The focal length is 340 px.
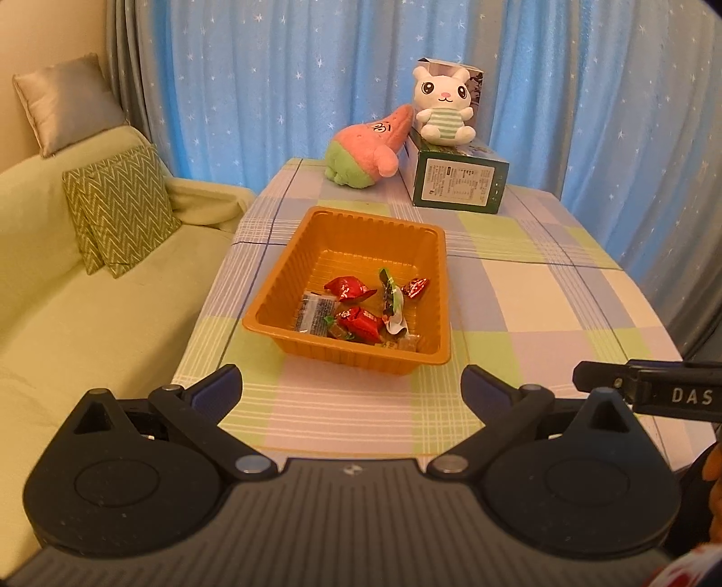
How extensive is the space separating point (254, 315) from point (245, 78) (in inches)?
40.92

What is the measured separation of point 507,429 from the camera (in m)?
0.071

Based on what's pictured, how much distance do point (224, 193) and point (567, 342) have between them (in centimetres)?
113.7

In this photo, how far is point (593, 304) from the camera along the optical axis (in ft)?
1.600

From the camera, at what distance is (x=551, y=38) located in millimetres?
634

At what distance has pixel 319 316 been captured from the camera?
404mm

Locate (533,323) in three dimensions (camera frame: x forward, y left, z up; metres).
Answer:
(0.448, -0.269, -0.058)

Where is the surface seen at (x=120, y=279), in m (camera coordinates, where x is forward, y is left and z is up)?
(0.940, 0.778, 0.018)

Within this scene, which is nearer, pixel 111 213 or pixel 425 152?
pixel 425 152

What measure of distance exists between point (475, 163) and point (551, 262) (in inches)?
10.00

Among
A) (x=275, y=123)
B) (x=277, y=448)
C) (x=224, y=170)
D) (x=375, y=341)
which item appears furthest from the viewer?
(x=224, y=170)

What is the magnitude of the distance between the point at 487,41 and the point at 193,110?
42.88 inches

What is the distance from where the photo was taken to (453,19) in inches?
27.98

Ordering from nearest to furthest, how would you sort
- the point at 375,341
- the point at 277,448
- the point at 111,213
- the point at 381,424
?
the point at 277,448, the point at 381,424, the point at 375,341, the point at 111,213

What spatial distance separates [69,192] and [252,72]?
756mm

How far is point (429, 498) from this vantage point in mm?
50

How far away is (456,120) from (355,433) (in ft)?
1.993

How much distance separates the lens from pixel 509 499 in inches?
1.81

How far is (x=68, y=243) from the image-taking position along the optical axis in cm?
86.8

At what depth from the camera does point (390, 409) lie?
0.338 meters

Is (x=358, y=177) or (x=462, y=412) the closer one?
(x=462, y=412)

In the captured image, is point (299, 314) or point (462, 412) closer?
point (462, 412)

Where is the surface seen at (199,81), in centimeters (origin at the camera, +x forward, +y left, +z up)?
(102.8, 59.0, 78.7)
